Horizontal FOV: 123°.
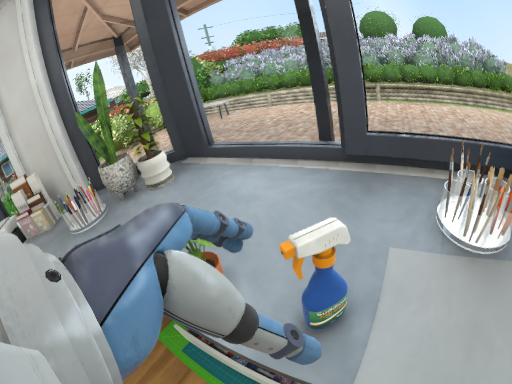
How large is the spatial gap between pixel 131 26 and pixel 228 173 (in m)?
3.520

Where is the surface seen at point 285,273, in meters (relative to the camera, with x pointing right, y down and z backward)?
(0.066, 0.182, -0.510)

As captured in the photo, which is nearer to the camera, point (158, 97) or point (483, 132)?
point (158, 97)

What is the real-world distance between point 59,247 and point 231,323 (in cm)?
116.5

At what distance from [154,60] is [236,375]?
165.2 centimetres

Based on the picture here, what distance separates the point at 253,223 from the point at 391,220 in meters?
0.391

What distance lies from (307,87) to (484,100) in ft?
16.319

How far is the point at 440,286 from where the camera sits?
14.03 inches

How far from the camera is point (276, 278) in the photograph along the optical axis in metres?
0.504

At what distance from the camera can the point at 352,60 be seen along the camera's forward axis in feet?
2.118

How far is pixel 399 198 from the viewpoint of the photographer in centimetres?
62.8

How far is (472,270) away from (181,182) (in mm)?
1115

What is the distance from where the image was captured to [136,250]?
0.222ft

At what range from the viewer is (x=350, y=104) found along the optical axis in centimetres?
73.4

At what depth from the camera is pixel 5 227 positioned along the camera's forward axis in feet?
2.855

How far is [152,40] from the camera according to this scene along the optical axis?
1006mm

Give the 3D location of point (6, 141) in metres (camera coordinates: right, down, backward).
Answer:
(-1.563, -0.316, -0.885)

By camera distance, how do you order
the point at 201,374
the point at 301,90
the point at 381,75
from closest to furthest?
the point at 201,374 < the point at 381,75 < the point at 301,90

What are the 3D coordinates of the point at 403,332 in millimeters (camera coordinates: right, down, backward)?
(259, 246, -313)

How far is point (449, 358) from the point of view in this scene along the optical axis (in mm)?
234

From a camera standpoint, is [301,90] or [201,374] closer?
[201,374]

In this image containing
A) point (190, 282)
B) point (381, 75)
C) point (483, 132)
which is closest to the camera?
point (190, 282)
